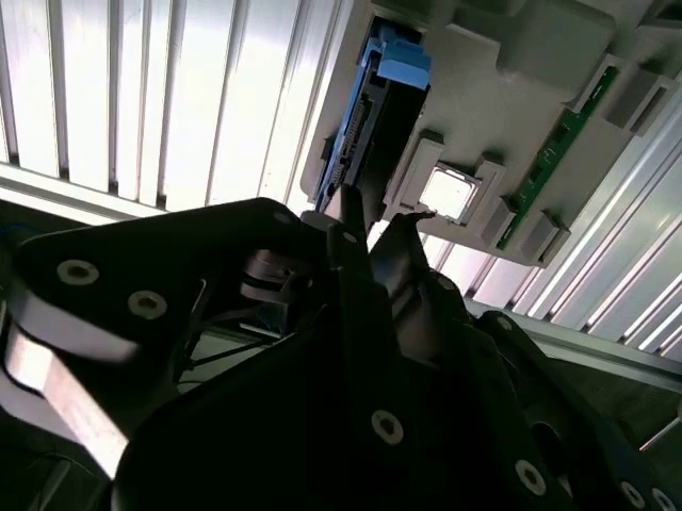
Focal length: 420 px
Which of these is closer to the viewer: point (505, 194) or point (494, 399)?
point (494, 399)

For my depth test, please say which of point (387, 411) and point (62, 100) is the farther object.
point (62, 100)

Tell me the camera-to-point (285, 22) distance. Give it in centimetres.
27.0

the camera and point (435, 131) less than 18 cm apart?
No

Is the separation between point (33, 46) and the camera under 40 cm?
Yes

